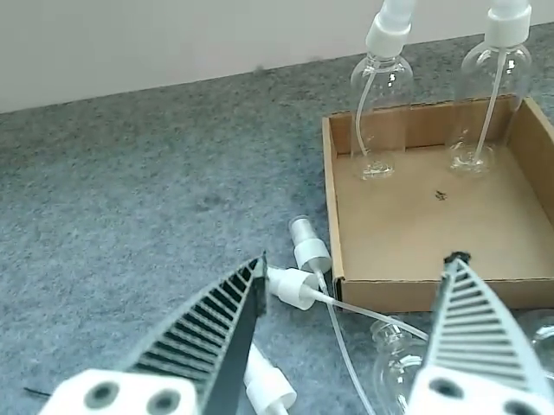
Input: How far away from the viewer does the spot at pixel <352, 267> sit (mm)? Return JSON.
Output: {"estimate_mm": 265}
Input: Range to the spot at pixel <223, 145> (mm)? Return JSON.
Output: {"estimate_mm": 376}
Input: Let me know the depth of the spot at pixel <9, 360>. Use mm. Return JSON.
Output: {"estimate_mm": 263}
Input: am i right that the spot at pixel <537, 161> is further from camera than the spot at pixel <208, 121>
Return JSON.
Output: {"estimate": false}
Input: Is the spot at pixel <178, 177> less than 600 mm out from the lens? Return JSON.
Output: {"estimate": true}
Input: Need depth of the spot at pixel <40, 73> from the camera. Use mm. Return JSON.
Output: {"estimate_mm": 453}
